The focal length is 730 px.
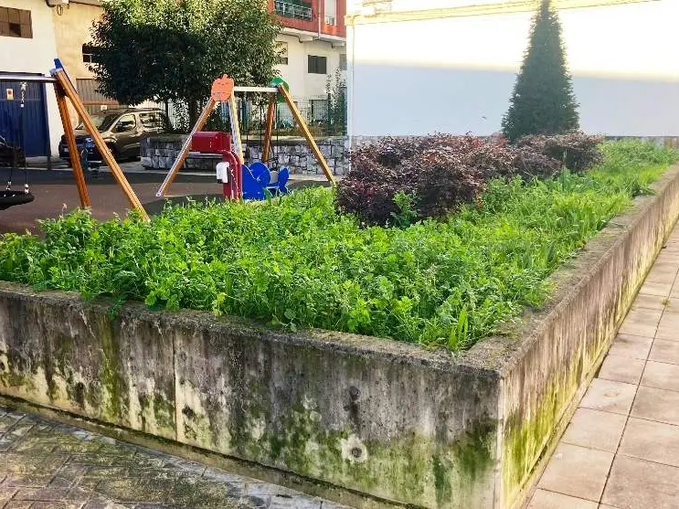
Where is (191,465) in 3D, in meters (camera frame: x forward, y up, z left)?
(4.09, -1.19, 0.84)

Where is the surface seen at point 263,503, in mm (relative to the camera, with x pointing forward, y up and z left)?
(3687, -1265, 385)

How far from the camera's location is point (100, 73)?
71.1 feet

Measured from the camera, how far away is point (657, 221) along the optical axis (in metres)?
8.99

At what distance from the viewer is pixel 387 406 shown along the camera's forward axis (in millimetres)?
3501

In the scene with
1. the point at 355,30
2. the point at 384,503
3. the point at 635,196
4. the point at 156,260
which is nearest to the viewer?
the point at 384,503

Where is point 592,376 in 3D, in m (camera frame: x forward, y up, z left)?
(5.36, -0.88, -1.83)

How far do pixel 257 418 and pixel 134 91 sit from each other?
18414 millimetres

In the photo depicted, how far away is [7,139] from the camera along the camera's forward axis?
2327cm

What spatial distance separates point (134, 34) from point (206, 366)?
59.4 ft

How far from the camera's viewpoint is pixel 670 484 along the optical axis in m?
3.88

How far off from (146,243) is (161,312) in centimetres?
125

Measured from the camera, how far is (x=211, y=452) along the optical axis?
4064 mm

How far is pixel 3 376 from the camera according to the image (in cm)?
478

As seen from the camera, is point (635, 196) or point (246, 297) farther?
point (635, 196)

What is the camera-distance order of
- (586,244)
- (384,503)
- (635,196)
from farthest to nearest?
(635,196), (586,244), (384,503)

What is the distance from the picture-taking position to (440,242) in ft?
17.1

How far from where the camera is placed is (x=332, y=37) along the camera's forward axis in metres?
35.6

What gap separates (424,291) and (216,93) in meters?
8.70

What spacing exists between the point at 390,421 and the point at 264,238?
8.77 ft

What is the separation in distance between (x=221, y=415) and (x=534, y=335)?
1.71m

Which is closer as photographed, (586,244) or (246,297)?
(246,297)
